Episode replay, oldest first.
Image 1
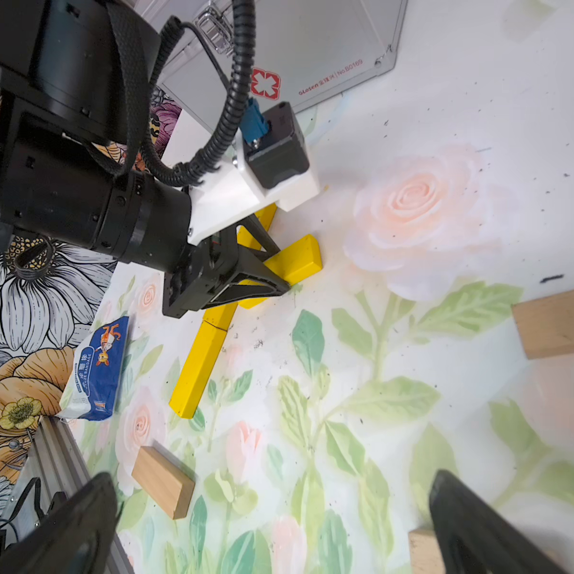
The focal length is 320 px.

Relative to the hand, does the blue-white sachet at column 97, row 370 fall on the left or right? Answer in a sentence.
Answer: The side of the gripper that the blue-white sachet at column 97, row 370 is on is the left.
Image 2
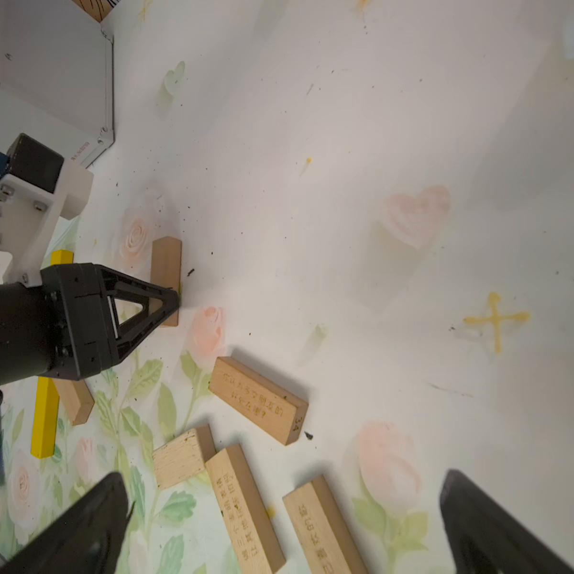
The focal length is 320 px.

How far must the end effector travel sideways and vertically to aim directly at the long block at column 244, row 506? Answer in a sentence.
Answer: The in-plane displacement between the gripper axis and the long block at column 244, row 506 amounts to 0.026 m to the left and 0.121 m down.
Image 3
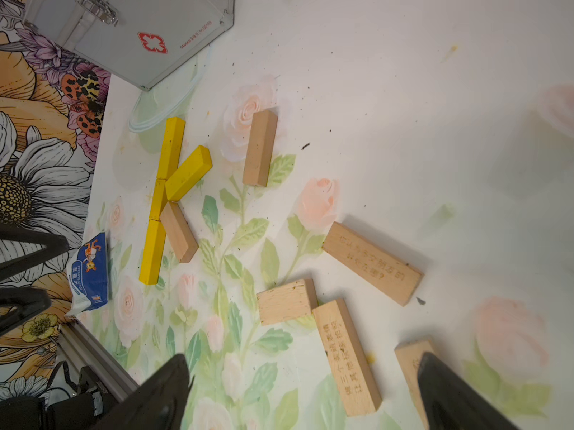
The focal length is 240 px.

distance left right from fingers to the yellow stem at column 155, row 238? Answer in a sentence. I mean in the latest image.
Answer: The lateral shift required before the jaws line up with the yellow stem at column 155, row 238 is 0.225 m to the left.
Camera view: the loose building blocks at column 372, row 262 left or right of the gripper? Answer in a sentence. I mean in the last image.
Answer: To bring the tool in line with the loose building blocks at column 372, row 262, nudge it right.
